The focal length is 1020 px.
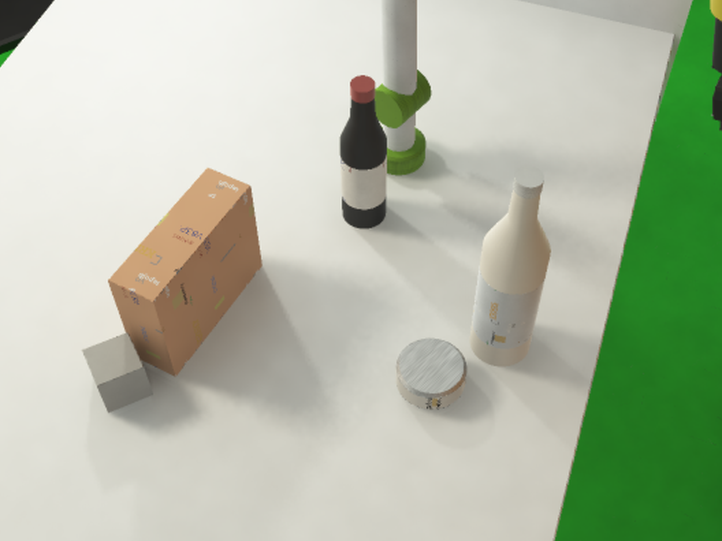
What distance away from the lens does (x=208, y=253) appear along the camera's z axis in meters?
1.200

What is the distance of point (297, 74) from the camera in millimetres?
1581

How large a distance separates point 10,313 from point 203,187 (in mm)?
308

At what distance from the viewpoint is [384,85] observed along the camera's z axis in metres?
1.353

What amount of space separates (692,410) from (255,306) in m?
1.133

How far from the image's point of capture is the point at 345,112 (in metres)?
1.530

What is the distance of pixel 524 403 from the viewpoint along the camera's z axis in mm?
1221

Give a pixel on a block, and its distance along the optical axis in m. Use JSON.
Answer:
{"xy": [118, 372], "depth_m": 1.182}

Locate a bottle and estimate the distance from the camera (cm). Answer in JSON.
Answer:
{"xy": [363, 159], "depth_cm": 128.5}

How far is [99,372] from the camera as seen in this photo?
3.878 ft

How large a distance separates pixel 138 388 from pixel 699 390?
1312mm

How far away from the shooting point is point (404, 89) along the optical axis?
134.4 centimetres

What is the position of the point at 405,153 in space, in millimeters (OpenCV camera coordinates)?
(62, -162, 1429)

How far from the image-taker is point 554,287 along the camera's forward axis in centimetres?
132.8

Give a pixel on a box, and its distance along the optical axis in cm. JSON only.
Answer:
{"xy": [189, 271], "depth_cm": 117.4}

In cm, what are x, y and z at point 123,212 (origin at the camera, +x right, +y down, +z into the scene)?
(-32.2, -7.9, 141.3)

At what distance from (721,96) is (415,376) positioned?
467mm
